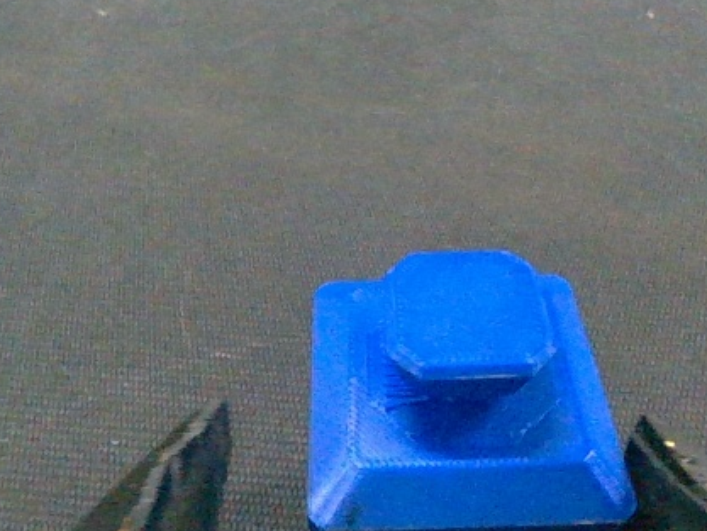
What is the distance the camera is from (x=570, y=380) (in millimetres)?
97

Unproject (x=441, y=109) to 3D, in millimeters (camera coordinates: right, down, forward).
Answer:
(38, -67, 298)

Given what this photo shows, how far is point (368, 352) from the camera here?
10.1cm

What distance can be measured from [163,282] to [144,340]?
0.024 m

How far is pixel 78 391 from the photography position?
195 mm

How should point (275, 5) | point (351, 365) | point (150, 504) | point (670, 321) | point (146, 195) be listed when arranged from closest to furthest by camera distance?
point (150, 504) → point (351, 365) → point (670, 321) → point (146, 195) → point (275, 5)

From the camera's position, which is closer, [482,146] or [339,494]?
[339,494]

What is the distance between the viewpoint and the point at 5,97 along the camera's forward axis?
318mm

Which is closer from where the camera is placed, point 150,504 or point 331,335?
point 150,504

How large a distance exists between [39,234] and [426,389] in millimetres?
198

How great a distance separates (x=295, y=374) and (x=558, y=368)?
110mm

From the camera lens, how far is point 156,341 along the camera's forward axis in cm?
20.7

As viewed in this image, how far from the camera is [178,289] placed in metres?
0.223

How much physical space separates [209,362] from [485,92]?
0.182 metres

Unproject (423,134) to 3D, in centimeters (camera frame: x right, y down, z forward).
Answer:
(2.9, -5.4, 28.3)

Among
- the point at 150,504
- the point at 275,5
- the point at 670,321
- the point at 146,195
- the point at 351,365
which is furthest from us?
the point at 275,5

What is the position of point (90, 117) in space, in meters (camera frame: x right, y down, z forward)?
(-0.114, -0.064, 0.302)

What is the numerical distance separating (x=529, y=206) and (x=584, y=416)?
16.3cm

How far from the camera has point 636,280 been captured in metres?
0.218

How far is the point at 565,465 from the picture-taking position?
0.088 meters

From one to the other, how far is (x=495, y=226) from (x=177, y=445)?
0.569 ft

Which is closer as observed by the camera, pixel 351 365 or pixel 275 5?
pixel 351 365

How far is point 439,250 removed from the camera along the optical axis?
0.734 feet
